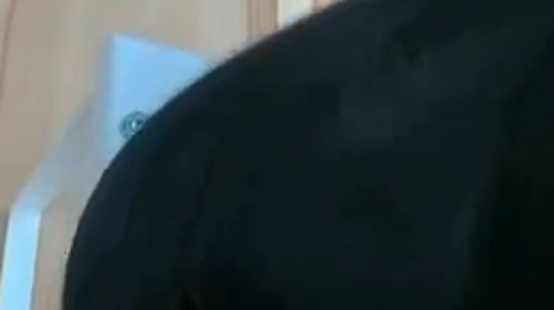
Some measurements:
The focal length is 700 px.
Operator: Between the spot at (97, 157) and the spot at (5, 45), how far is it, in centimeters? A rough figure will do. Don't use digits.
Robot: twenty centimetres
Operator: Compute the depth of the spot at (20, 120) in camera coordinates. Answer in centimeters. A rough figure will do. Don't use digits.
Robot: thirty-three centimetres
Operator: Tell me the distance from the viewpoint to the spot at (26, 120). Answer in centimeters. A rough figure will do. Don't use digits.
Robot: thirty-four centimetres
